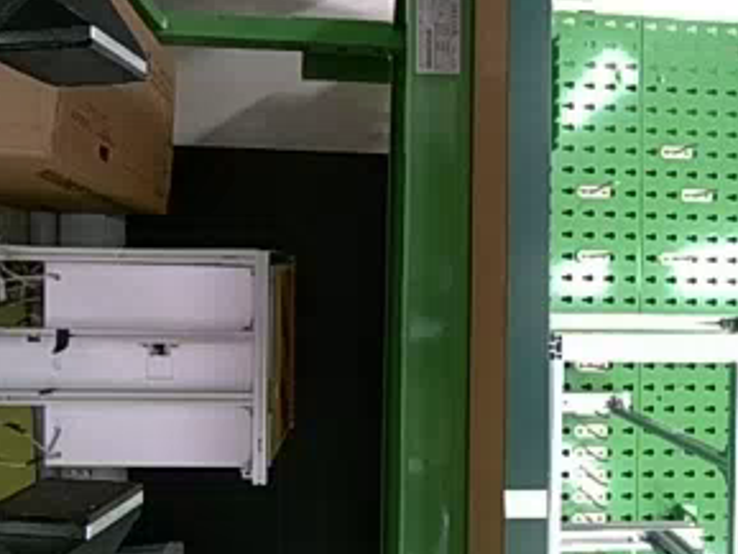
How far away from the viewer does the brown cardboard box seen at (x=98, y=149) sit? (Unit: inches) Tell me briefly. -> Measured from the camera, the brown cardboard box seen at (x=98, y=149) is 33.3 in away.
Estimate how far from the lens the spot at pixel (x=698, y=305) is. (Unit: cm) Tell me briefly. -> From where the picture was taken, the spot at pixel (x=698, y=305) is about 123.2 cm away.
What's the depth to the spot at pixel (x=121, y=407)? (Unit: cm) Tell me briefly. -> From the viewpoint of this photo, the spot at pixel (x=121, y=407) is 87.5 cm away.
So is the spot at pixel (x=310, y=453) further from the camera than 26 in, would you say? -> Yep.
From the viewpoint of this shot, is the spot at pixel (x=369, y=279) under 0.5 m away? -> Nope.
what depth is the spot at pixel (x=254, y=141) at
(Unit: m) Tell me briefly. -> Along the camera's viewing axis, the spot at pixel (x=254, y=141) is 1.391 m out.
